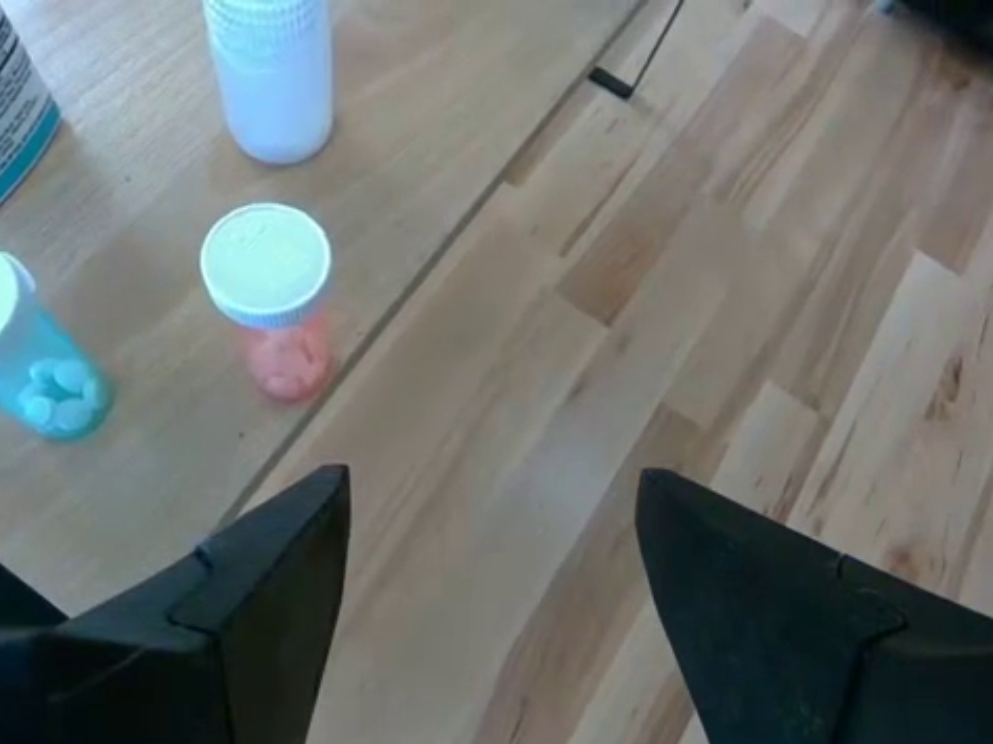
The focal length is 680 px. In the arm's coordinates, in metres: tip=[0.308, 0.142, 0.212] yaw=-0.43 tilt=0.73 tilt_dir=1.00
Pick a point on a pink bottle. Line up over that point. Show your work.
Pink bottle: at (265, 244)
Going straight down, the gripper lands at: (411, 600)
Gap right in the image ~ -0.046 m
Gap up in the image ~ 0.056 m
Image right, in the arm's axes = (cos(yaw), sin(yaw)) = (cos(-0.43), sin(-0.43)) = (0.909, -0.417)
Image up, in the arm's axes = (-sin(yaw), cos(yaw)) = (0.417, 0.909)
Move = gap right * image right + gap up * image up = -0.046 * (0.909, -0.417) + 0.056 * (0.417, 0.909) = (-0.018, 0.070) m
Target = tip + move = (0.308, 0.142) + (-0.018, 0.070) = (0.290, 0.212) m
Length of the move = sqrt((-0.018)**2 + 0.070**2) = 0.072 m
Lined up before moving (within 0.02 m)? 0.072 >= 0.02, so no
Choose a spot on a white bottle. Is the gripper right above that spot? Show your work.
White bottle: at (269, 34)
Going straight down, the gripper lands at: (411, 600)
Gap right in the image ~ -0.052 m
Gap up in the image ~ 0.125 m
Image right, in the arm's axes = (cos(yaw), sin(yaw)) = (cos(-0.43), sin(-0.43)) = (0.909, -0.417)
Image up, in the arm's axes = (-sin(yaw), cos(yaw)) = (0.417, 0.909)
Move = gap right * image right + gap up * image up = -0.052 * (0.909, -0.417) + 0.125 * (0.417, 0.909) = (0.005, 0.135) m
Target = tip + move = (0.308, 0.142) + (0.005, 0.135) = (0.313, 0.277) m
Length of the move = sqrt(0.005**2 + 0.135**2) = 0.135 m
Lined up (within 0.02 m)? 0.135 >= 0.02, so no
